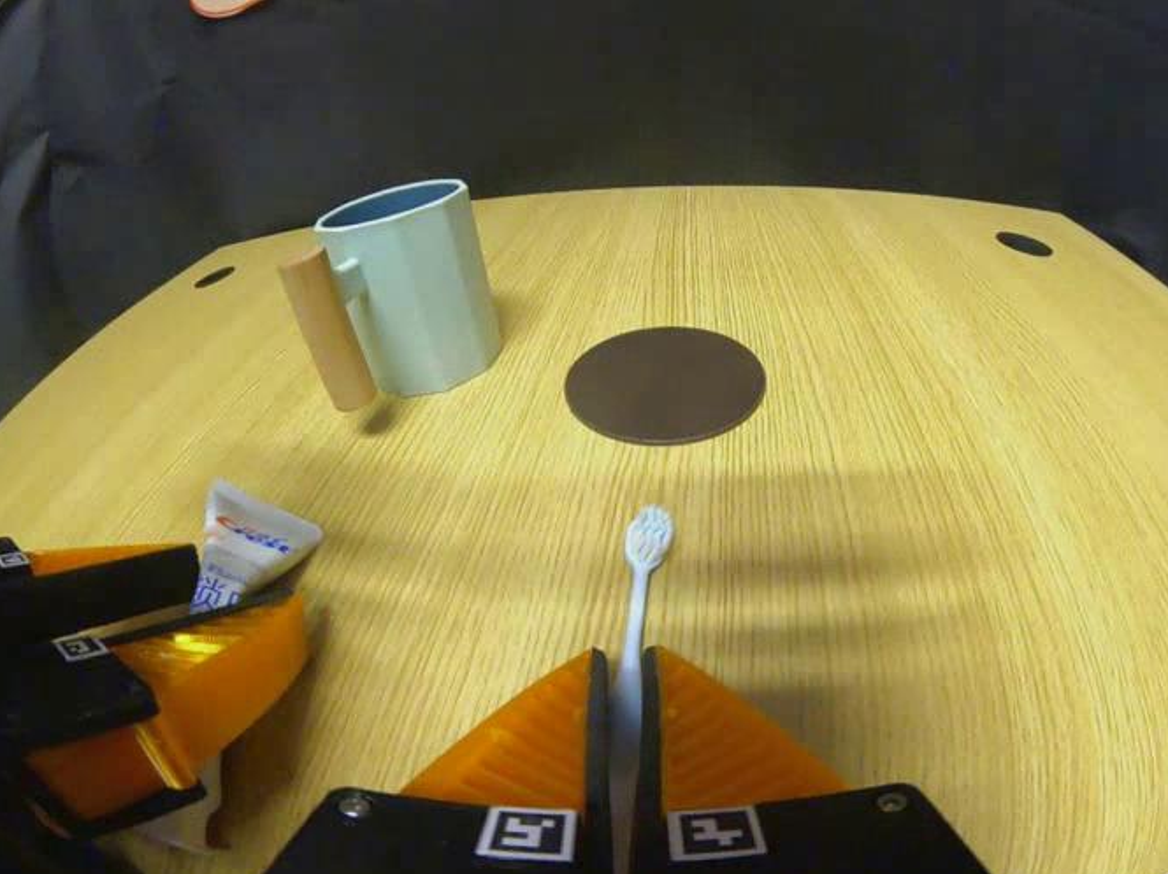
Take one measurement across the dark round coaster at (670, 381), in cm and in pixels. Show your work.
Real span: about 9.2 cm
Edge pixels: (566, 385), (764, 385)
Span in the image = 764 - 566 = 198 px
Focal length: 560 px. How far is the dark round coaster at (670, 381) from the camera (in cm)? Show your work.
Depth = focal length * real span / span in the image = 560 * 9.2 / 198 = 26.0 cm
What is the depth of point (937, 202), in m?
0.455
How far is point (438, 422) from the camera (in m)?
0.251
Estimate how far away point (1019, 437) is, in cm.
20.8
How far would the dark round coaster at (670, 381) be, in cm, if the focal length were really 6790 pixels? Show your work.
Depth = focal length * real span / span in the image = 6790 * 9.2 / 198 = 315.5 cm
